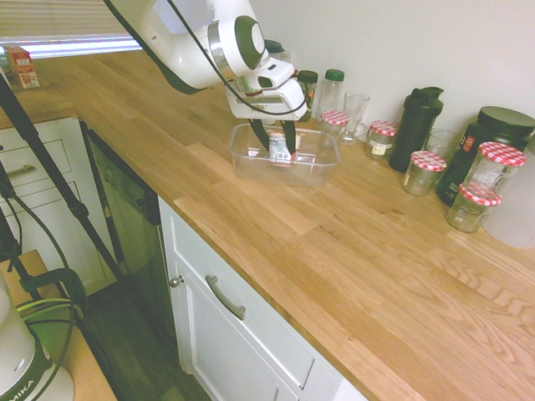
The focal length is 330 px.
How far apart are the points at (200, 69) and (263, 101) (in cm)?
17.6
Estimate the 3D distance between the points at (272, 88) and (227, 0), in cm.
16.6
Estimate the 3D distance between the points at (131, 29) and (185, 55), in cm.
10.1
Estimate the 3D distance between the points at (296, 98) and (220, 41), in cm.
18.8
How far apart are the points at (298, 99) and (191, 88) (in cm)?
20.6
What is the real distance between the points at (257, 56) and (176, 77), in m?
0.142
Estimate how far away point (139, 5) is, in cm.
40.8
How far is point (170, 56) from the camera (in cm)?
53.5
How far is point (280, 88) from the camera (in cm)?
63.1
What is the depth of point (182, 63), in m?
0.550
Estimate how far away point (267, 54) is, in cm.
65.0
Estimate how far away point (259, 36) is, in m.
0.566
